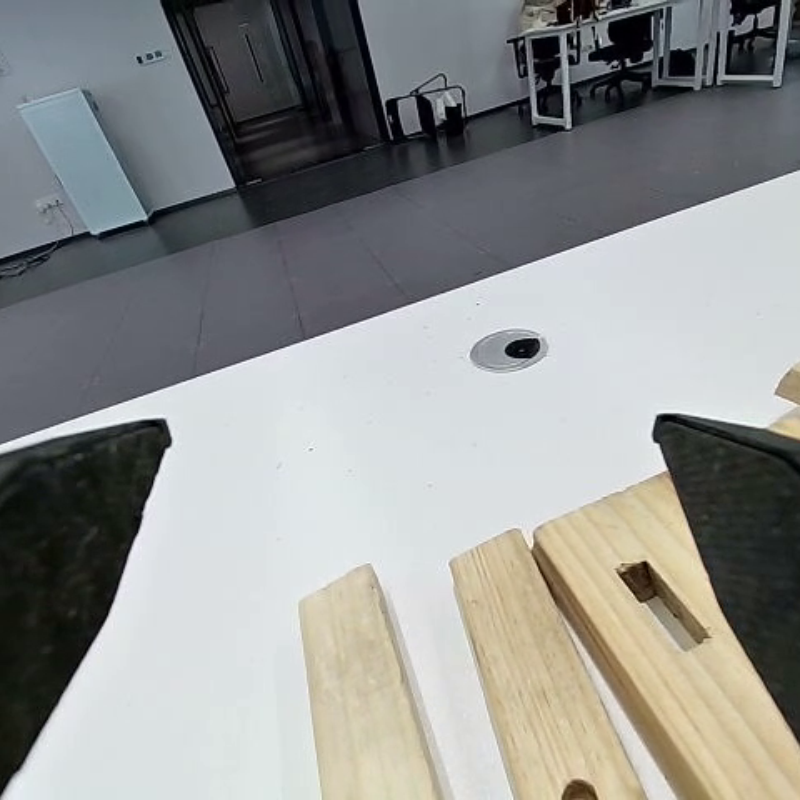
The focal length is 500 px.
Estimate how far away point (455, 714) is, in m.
0.194
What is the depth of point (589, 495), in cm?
27.6
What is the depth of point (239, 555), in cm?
29.9
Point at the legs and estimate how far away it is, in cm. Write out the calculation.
Position in the image: (365, 685)
Endpoints: (310, 707), (410, 681)
Span in pixels = √((410 − 310)² + (707 − 681)²) = 103 px
Physical span ≈ 4.2 cm
Distance = focal length × physical span / span in pixels = 500 × 4.2 / 103 = 20.4 cm
